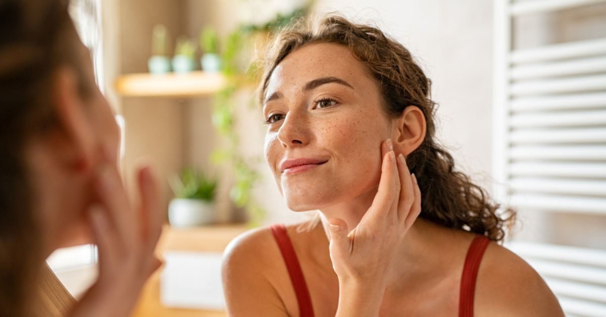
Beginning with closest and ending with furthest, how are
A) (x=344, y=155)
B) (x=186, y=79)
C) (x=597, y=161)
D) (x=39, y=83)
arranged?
(x=39, y=83) < (x=344, y=155) < (x=597, y=161) < (x=186, y=79)

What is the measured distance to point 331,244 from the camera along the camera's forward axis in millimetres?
933

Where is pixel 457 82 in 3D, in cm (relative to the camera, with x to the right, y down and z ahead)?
(58, -29, 217)

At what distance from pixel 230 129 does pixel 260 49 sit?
2.12 ft

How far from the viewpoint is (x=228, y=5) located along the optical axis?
3.07 m

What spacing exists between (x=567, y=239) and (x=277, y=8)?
172 cm

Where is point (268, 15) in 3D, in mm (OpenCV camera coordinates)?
(-172, -713, 2883)

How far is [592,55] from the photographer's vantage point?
1641 millimetres

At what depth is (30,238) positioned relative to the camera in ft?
1.21

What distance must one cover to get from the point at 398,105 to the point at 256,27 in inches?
64.7

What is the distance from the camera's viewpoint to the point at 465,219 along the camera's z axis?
4.28 feet

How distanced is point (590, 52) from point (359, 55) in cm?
87

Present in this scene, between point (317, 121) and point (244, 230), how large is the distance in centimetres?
184

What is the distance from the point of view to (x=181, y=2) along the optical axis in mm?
3287

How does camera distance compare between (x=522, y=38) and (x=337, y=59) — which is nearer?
(x=337, y=59)

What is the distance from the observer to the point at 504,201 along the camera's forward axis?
1867 mm

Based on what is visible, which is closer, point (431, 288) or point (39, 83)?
point (39, 83)

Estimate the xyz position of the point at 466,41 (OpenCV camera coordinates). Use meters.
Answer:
(0.61, -0.43, 2.14)

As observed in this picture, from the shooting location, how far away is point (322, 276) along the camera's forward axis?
47.6 inches

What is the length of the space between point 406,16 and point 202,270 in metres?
1.48

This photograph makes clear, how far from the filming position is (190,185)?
9.74 feet

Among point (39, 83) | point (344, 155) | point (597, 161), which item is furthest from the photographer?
point (597, 161)

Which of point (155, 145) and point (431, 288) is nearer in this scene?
point (431, 288)
